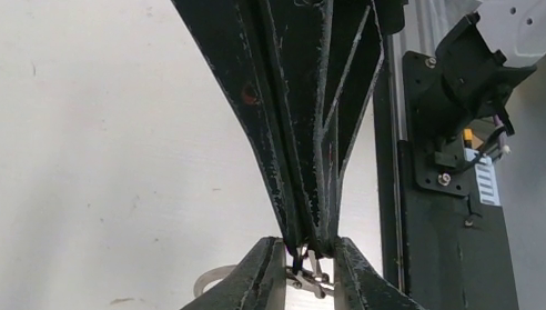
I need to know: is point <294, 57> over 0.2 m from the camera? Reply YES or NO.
NO
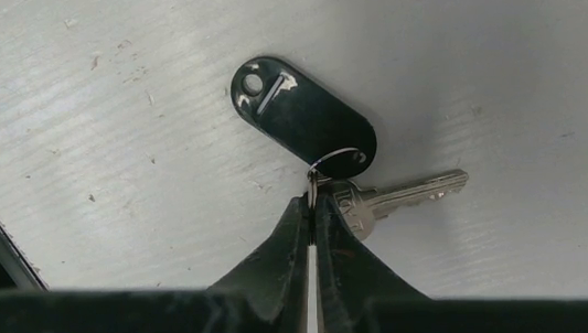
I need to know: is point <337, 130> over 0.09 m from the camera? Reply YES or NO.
YES
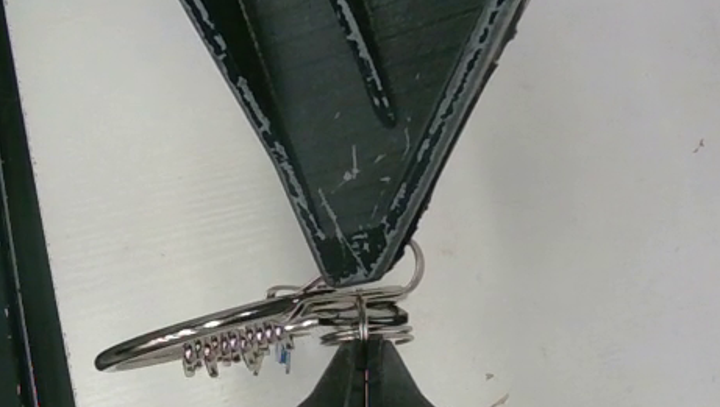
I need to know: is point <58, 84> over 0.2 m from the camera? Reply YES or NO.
YES
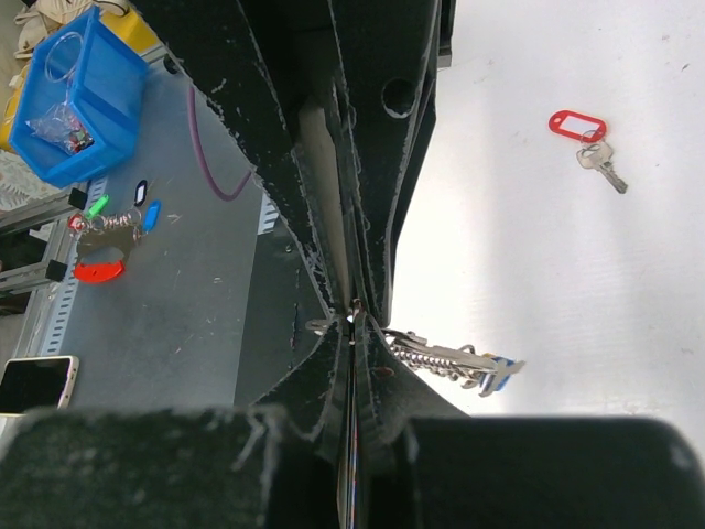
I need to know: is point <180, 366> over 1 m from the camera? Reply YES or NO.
NO
